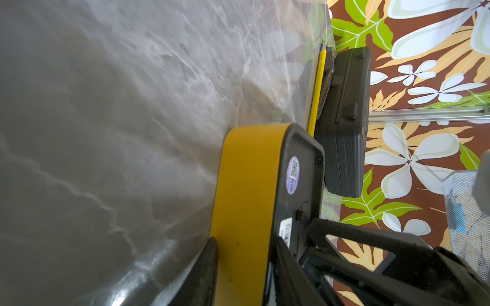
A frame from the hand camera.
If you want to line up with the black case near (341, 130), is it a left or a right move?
The answer is right.
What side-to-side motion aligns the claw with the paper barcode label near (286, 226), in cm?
Around 2.7cm right.
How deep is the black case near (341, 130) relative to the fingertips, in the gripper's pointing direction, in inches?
6.8in or so.
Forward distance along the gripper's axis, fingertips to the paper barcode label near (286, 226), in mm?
Looks like 15mm.
